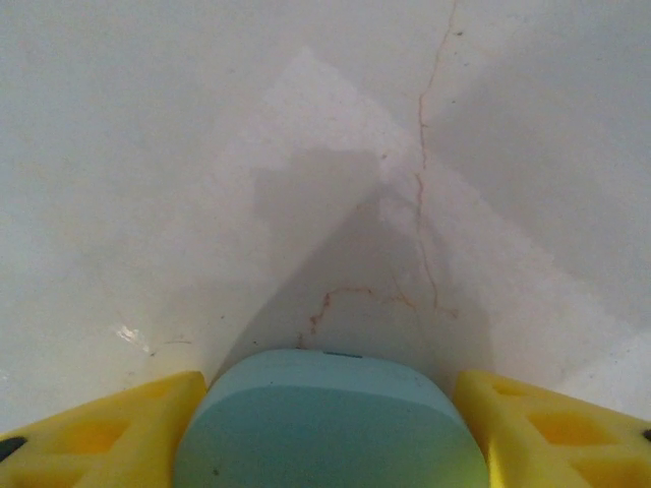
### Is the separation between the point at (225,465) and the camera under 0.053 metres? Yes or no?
no

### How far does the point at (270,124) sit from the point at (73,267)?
0.056 metres

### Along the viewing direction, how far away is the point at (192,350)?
0.094 metres

